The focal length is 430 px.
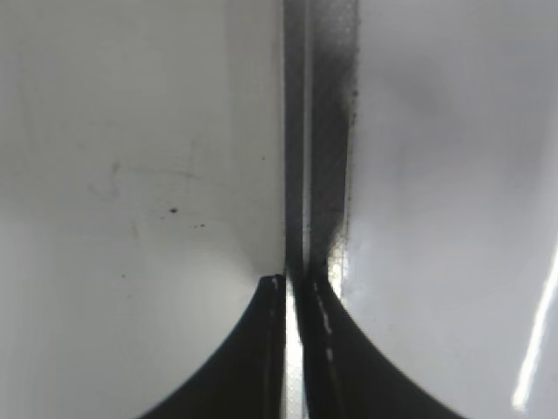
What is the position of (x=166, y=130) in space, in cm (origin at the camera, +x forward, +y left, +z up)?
(10.1, 2.7, 1.5)

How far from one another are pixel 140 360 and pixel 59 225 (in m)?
0.047

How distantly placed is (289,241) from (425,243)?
0.111 ft

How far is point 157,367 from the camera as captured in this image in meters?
0.129

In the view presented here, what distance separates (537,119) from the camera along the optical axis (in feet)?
0.318

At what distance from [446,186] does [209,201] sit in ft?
0.188

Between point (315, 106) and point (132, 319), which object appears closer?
point (315, 106)

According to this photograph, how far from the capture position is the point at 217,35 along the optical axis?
0.091 metres

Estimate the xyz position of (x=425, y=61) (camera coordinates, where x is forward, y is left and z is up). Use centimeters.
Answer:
(9.1, -3.1, 2.8)

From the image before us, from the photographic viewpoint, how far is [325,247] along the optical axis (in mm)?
108

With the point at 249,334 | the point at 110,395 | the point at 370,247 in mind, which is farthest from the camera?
the point at 110,395

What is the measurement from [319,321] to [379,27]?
0.062 metres

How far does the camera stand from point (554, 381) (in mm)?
128

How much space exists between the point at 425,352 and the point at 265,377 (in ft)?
0.226

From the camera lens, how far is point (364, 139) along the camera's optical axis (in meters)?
0.097

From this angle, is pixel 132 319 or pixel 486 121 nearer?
pixel 486 121

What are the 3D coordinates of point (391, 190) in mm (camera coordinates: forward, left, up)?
(102, -27, 1)

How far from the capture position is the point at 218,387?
6.9 cm

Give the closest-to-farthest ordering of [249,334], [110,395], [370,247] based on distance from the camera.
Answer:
[249,334]
[370,247]
[110,395]

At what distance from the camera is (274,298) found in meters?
0.102

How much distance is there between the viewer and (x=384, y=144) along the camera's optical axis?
0.098 m

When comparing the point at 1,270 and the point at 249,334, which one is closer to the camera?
the point at 249,334
